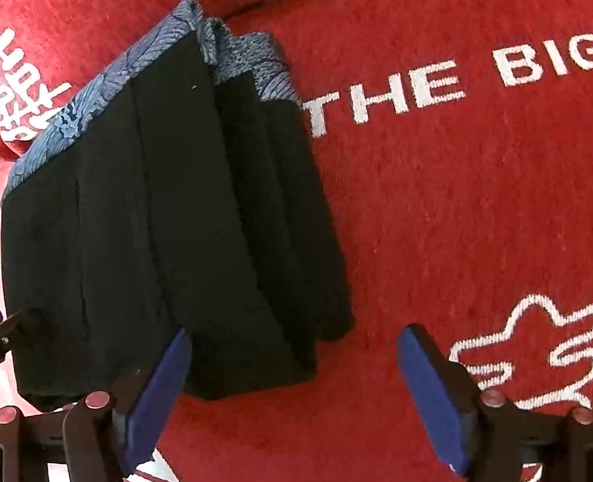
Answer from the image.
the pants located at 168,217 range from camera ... 13.8 centimeters.
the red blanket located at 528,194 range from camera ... 13.6 centimeters.
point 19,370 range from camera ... 20.0 centimeters.
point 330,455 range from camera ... 16.5 centimeters.
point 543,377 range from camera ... 12.5 centimeters.
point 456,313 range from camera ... 14.6 centimeters.
